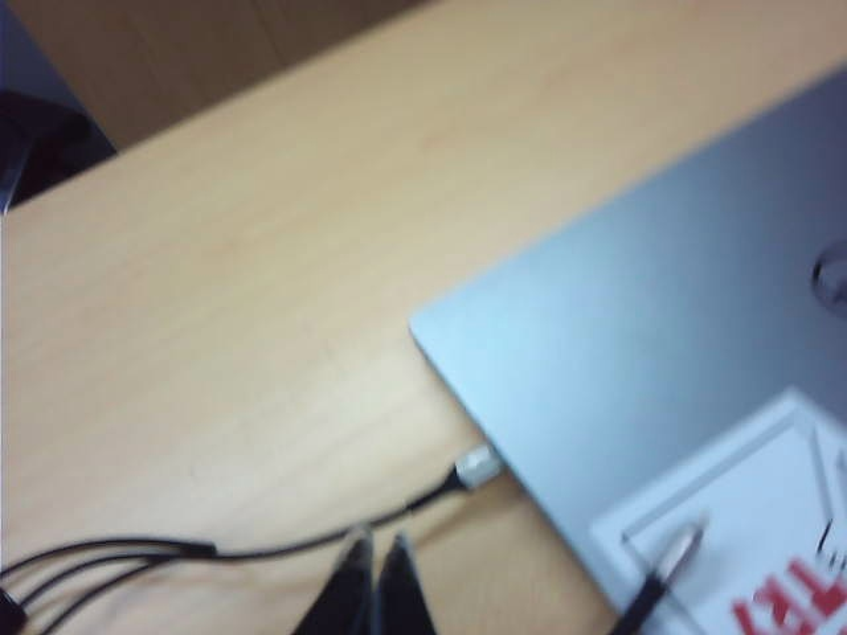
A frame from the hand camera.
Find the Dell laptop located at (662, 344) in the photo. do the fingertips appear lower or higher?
lower
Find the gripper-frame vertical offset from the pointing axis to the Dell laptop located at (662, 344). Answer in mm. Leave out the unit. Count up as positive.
-49
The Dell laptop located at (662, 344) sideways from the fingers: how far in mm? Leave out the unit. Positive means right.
+101
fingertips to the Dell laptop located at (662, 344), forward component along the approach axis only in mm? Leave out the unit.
146
